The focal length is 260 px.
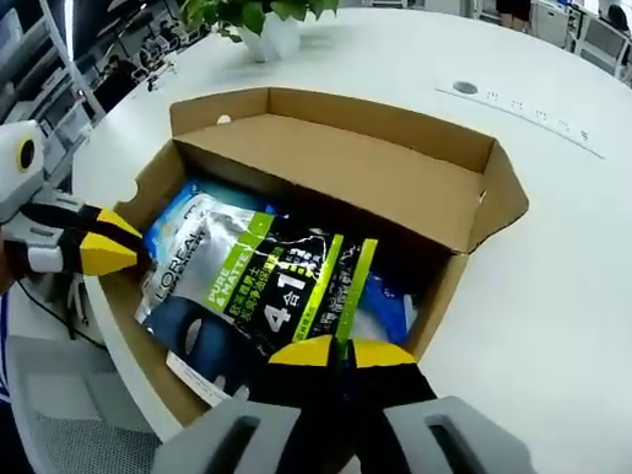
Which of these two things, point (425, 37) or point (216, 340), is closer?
point (216, 340)

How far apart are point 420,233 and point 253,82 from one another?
0.506m

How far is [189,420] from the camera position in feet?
0.337

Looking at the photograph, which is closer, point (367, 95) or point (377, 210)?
point (377, 210)

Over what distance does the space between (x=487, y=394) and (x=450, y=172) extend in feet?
0.611

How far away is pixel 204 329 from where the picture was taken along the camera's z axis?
14.5 centimetres

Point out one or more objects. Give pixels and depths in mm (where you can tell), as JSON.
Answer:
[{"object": "pouch", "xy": [268, 284], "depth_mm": 149}, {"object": "table", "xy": [584, 253]}, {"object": "open shoe box", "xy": [352, 181]}]

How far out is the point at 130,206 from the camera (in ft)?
0.743

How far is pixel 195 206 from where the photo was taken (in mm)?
243

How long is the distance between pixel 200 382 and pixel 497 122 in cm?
40.7

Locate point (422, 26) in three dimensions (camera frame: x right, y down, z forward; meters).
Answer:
(0.277, -0.574, 0.485)

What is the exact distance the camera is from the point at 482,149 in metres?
0.194

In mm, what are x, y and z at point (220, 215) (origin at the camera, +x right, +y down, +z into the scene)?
(-73, -16, 188)

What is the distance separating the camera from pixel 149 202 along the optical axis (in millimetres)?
243

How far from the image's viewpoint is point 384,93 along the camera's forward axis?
0.329 metres

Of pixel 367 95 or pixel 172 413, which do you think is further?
pixel 367 95

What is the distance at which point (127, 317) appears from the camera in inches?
6.21

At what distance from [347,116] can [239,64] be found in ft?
1.710
